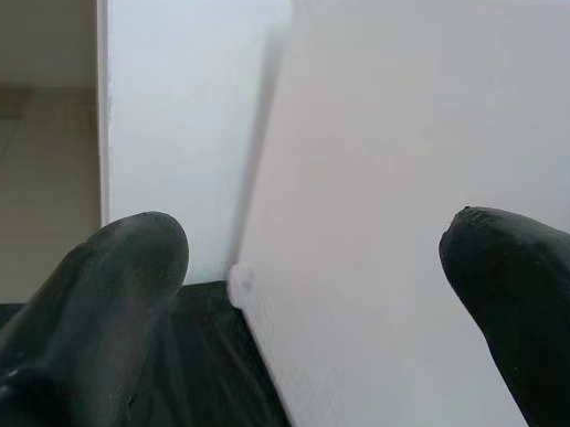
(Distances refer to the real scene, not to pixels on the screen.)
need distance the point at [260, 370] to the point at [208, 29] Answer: 33.7 cm
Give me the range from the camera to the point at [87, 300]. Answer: 6.5 cm
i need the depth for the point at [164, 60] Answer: 41.9 cm
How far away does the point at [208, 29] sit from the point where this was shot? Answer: 41.9 cm
